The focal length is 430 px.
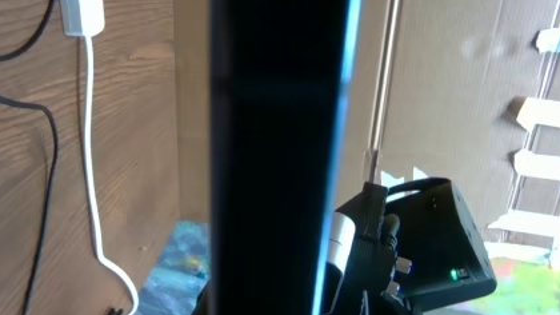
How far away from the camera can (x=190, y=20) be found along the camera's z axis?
885mm

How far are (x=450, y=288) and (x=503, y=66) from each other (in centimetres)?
75.0

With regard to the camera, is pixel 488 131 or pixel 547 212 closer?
pixel 488 131

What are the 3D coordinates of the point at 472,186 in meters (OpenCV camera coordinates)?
(0.409, 0.061, 0.974)

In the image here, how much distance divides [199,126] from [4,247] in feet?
2.012

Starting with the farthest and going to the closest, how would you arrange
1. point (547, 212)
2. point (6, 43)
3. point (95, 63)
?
1. point (547, 212)
2. point (95, 63)
3. point (6, 43)

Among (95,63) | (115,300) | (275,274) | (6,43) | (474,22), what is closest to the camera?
(275,274)

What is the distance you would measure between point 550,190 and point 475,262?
2.817ft

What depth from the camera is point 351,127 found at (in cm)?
93.2

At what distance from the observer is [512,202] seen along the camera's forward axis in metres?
0.985

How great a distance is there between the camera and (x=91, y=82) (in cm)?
51.3

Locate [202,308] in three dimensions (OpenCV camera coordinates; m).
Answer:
(-0.015, 0.028, 0.079)

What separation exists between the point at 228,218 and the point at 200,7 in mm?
900

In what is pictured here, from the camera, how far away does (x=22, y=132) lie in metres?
0.395

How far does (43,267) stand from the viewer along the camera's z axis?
0.448 metres

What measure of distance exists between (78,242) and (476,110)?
0.781 meters

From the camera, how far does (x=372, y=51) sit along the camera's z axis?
87.5cm

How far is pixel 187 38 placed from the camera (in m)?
0.897

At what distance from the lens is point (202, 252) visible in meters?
1.092

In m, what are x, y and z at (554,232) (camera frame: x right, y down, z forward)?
(0.597, 0.165, 1.012)

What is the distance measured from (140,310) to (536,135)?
1.026 m

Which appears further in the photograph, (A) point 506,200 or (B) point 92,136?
(A) point 506,200
